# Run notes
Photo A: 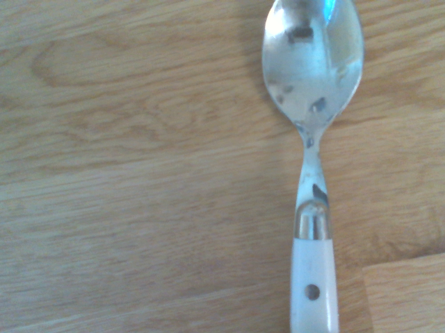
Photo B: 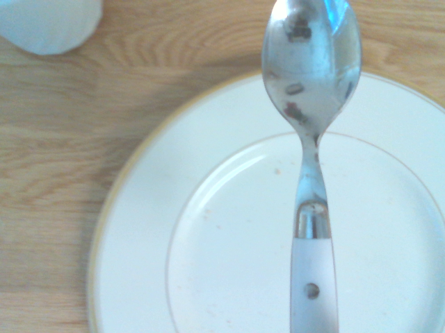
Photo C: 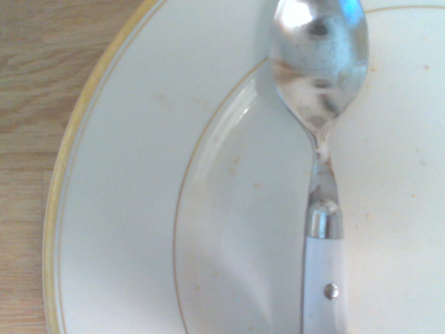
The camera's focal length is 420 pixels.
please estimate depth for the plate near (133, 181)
15.4 cm.

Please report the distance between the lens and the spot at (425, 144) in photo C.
15.8 cm.

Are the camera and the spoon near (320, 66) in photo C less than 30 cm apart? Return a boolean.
True

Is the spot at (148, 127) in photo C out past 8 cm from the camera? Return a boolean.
True

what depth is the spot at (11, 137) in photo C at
17.8 cm.

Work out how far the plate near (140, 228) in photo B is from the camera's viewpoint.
26.1 cm.

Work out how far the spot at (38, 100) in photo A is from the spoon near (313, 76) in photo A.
10.0 cm.

